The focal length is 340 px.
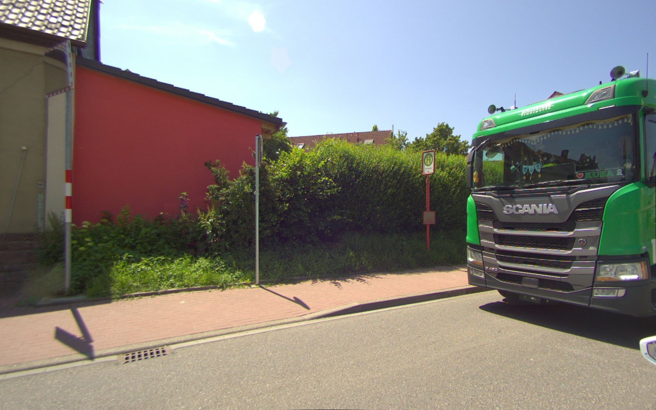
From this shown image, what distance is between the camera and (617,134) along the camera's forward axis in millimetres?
4880

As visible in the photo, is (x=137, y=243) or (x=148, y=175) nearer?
(x=137, y=243)

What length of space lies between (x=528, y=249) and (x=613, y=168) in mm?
1540

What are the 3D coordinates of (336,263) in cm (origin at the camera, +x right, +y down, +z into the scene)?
(14, 121, 759)

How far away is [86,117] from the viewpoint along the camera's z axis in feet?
24.8

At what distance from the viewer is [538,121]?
208 inches

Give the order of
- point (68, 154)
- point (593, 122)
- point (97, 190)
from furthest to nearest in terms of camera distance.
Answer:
point (97, 190)
point (68, 154)
point (593, 122)

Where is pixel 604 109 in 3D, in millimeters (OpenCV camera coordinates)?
(3650, -1248, 4477)

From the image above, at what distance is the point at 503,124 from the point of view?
231 inches

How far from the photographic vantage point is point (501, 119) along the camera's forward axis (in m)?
5.80

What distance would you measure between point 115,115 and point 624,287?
32.6 feet

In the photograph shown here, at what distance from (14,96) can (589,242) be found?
10321 mm

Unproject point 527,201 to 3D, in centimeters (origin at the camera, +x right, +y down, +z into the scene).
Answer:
(307, -9, 524)

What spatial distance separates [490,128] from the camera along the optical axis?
6000mm

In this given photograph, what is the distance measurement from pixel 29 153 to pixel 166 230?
2960 millimetres

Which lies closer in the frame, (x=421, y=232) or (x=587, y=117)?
(x=587, y=117)

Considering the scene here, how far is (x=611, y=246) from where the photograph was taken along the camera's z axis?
4317 mm

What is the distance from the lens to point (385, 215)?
9.30 metres

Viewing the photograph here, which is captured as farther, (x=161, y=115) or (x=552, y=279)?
(x=161, y=115)

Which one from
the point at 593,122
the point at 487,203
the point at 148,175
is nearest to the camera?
the point at 593,122

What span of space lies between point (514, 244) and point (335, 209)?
431 cm

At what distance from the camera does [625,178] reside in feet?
14.1

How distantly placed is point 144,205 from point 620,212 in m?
9.06
